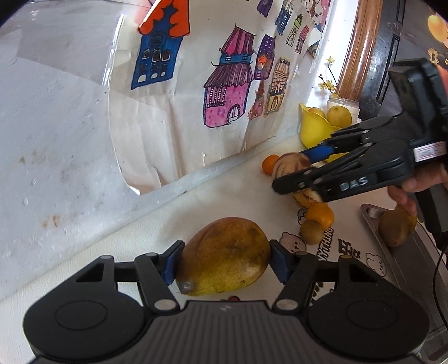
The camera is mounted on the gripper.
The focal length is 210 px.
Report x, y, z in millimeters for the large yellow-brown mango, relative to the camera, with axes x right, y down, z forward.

[-1, 33, 116]

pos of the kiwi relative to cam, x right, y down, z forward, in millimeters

[91, 41, 206]

